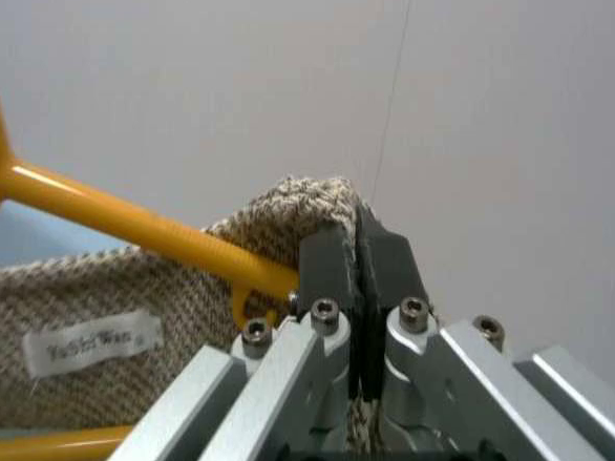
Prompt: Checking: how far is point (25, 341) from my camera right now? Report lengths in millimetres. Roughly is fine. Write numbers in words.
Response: One hundred fifty-three millimetres

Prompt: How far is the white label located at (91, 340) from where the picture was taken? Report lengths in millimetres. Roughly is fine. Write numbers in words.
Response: One hundred fifty-one millimetres

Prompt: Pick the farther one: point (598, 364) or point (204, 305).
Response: Point (598, 364)

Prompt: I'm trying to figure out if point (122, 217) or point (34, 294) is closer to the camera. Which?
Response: Point (122, 217)

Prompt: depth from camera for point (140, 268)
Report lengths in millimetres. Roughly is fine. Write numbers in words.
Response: One hundred forty-seven millimetres

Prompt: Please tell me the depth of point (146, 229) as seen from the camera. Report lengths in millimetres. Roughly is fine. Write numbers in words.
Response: One hundred thirty-one millimetres

